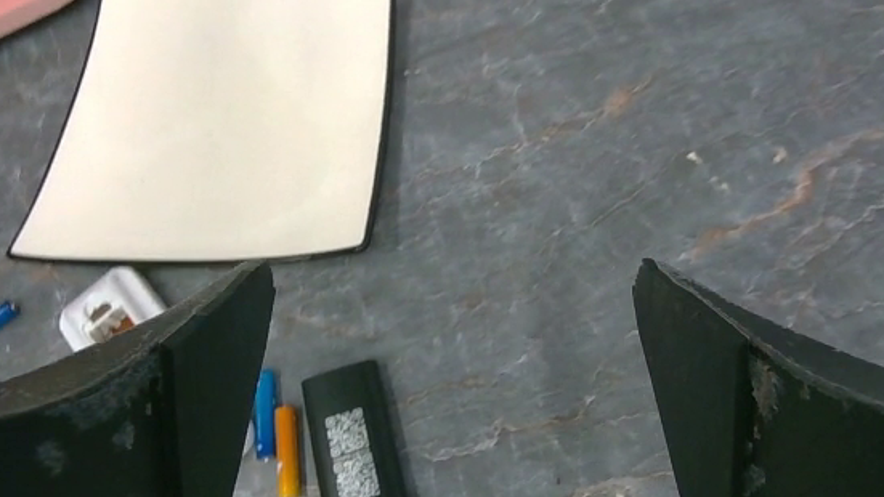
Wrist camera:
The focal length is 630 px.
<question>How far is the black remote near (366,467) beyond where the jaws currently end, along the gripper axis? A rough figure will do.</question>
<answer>about 0.01 metres</answer>
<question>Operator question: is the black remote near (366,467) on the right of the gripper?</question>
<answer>nope</answer>
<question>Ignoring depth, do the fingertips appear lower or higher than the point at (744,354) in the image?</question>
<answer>higher</answer>
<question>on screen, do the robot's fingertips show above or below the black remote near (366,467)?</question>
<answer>above</answer>
